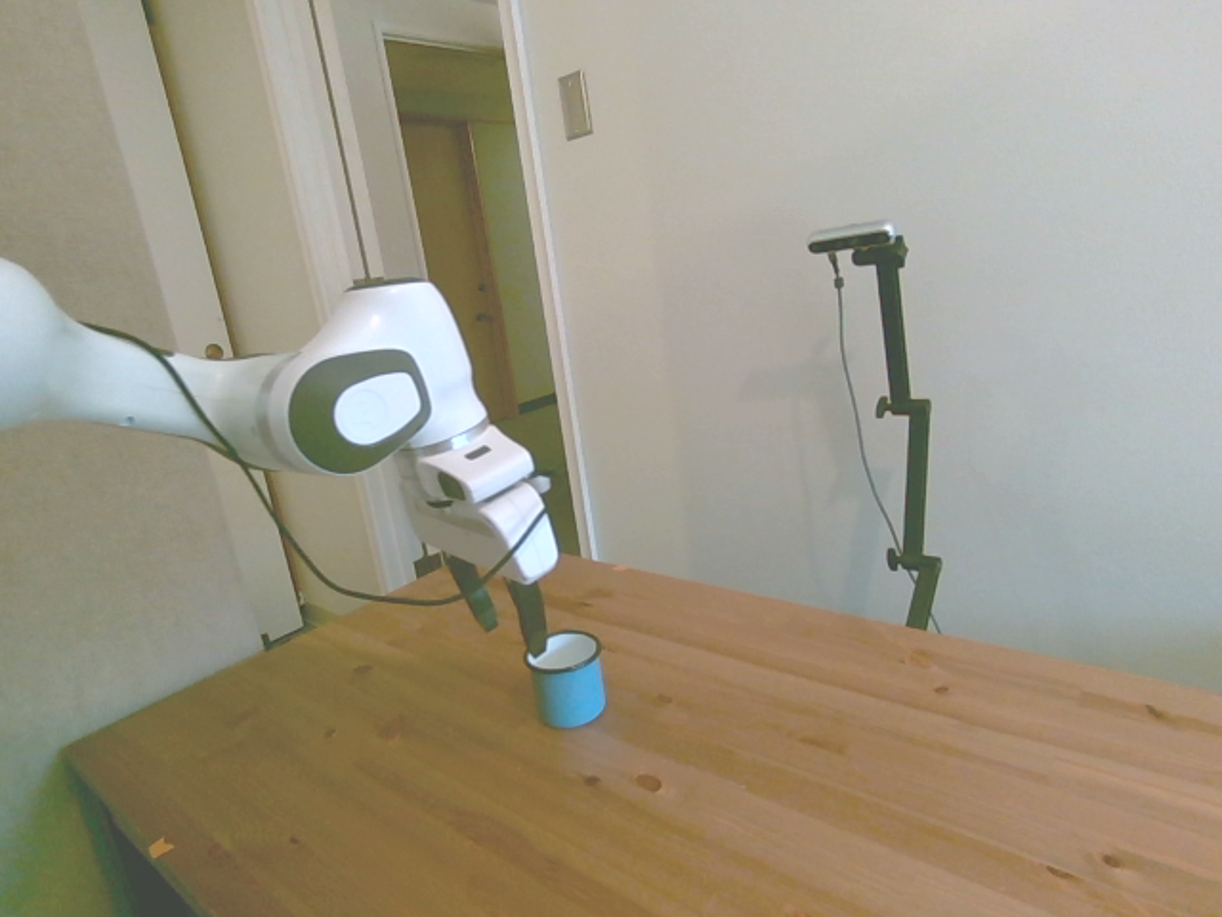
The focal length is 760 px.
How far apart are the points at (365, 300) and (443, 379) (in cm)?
8.3
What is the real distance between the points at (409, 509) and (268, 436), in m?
0.21
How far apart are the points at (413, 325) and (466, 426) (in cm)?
9.2
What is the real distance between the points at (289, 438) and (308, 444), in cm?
1.5
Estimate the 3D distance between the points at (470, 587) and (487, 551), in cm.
10.7
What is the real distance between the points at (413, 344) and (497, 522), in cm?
15.3
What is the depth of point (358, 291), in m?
0.58
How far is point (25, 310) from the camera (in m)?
0.40
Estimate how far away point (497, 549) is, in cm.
63.1
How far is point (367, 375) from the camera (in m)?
0.54
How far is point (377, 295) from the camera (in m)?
0.58
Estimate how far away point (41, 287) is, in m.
0.42
